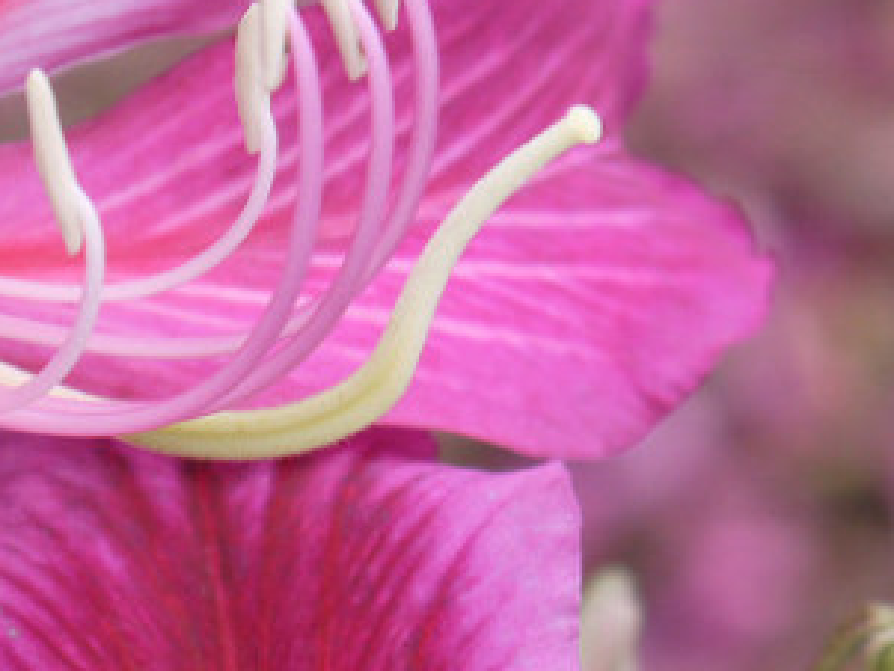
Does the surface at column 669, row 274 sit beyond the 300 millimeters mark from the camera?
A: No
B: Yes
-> A
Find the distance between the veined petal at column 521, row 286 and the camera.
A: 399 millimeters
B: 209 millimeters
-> B
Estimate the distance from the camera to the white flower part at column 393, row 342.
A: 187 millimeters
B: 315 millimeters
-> A
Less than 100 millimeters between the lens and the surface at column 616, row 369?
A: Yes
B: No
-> B
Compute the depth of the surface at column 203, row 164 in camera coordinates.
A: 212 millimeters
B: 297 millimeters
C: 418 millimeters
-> A
